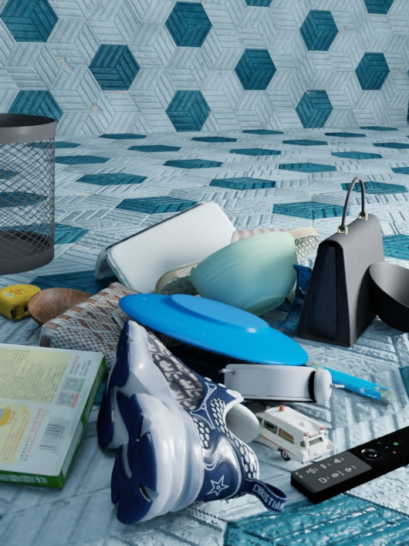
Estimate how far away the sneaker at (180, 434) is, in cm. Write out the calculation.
Opposite edges: (135, 321), (135, 524)
True span parallel to the image plane ≈ 18.3 cm
Span in pixels = 524 - 321 = 203 px
Focal length ≈ 710 px
Distance = focal length · true span / span in pixels = 710 · 18.3 / 203 = 64.0 cm
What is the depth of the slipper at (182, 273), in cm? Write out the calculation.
Opposite edges: (155, 286), (317, 233)
True span parallel to the image plane ≈ 25.0 cm
Span in pixels = √((317 - 155)² + (286 - 233)²) = 170 px
Distance = focal length · true span / span in pixels = 710 · 25.0 / 170 = 104.4 cm
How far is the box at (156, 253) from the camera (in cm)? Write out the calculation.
Opposite edges: (96, 277), (227, 215)
True span parallel to the image plane ≈ 22.2 cm
Span in pixels = √((227 - 96)² + (277 - 215)²) = 145 px
Distance = focal length · true span / span in pixels = 710 · 22.2 / 145 = 108.7 cm
